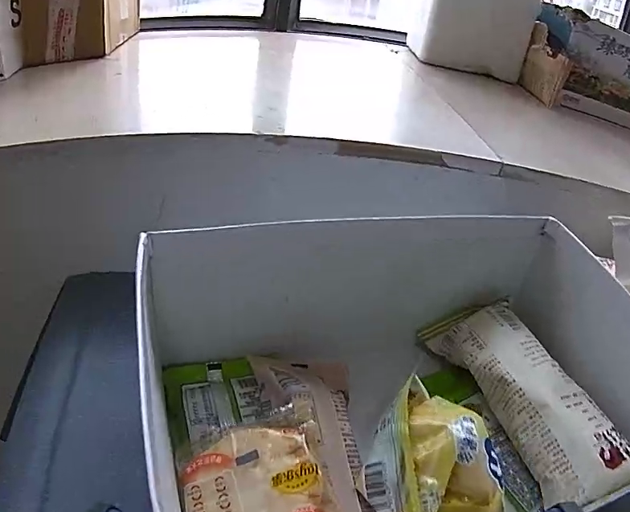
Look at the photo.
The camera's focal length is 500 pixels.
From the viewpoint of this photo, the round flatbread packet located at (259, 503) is 212 millimetres away.
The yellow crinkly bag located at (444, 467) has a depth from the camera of 223 millimetres.
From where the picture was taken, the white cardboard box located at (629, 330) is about 270 millimetres away.
